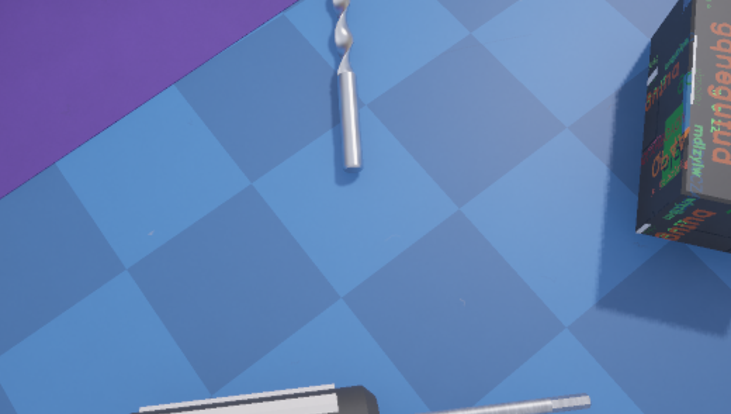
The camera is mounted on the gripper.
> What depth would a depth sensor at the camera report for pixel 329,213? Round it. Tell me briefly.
Pixel 329,213 appears at a camera distance of 21 cm.
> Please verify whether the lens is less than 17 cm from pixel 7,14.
Nope.
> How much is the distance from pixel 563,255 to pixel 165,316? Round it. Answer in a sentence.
The segment joining pixel 563,255 and pixel 165,316 has a length of 12 cm.
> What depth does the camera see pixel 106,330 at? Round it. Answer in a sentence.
The distance from the camera to pixel 106,330 comes out to 20 cm.
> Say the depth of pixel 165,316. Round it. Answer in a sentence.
The estimated depth of pixel 165,316 from the camera is 20 cm.
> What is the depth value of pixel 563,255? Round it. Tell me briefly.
Pixel 563,255 has a depth from the camera of 21 cm.
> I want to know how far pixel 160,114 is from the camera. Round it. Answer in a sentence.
The estimated depth of pixel 160,114 from the camera is 22 cm.
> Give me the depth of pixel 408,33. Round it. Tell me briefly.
The camera depth at pixel 408,33 is 24 cm.
